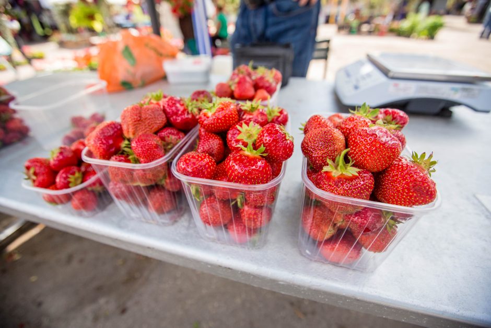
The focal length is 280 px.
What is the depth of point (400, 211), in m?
0.24
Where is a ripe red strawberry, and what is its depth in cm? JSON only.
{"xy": [407, 181], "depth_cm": 25.4}
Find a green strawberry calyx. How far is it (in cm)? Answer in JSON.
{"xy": [341, 166], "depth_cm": 25.8}
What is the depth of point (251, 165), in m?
0.27
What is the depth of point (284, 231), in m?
0.34
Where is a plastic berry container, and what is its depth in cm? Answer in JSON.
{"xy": [337, 232], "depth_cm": 28.2}
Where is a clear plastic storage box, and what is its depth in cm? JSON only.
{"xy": [232, 205], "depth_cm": 29.3}
